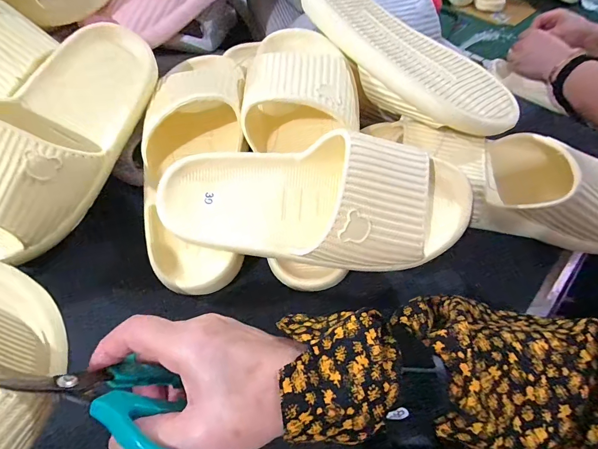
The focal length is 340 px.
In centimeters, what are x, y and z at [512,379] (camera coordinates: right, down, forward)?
(13.0, 9.4, 20.9)

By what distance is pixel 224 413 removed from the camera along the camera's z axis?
172mm

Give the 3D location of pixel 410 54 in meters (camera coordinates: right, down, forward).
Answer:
(0.112, -0.170, 0.343)

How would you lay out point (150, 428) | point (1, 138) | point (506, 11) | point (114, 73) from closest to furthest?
point (150, 428) → point (1, 138) → point (114, 73) → point (506, 11)

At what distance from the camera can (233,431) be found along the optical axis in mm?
171

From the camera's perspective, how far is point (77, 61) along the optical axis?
1.036 feet

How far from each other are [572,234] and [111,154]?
0.423 metres

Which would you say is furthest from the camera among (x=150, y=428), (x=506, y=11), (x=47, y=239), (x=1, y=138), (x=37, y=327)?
(x=506, y=11)

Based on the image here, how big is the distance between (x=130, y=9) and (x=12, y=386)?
35.7 cm

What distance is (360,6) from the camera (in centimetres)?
36.6

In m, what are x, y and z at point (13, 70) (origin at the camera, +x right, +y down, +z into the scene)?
(-0.256, -0.138, 0.308)

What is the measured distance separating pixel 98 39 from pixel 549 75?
763 millimetres

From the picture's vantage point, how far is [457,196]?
0.286m

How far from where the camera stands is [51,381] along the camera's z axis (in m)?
0.181

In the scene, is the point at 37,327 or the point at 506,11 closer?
the point at 37,327

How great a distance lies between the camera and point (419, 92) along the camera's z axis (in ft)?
1.028

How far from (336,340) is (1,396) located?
0.169 meters

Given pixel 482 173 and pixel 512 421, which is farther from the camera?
pixel 482 173

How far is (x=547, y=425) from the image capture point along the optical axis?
0.664 ft

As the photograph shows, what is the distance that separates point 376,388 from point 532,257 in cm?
25.3

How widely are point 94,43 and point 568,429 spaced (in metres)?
0.466

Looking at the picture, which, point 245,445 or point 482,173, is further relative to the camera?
point 482,173

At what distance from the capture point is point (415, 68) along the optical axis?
1.062ft
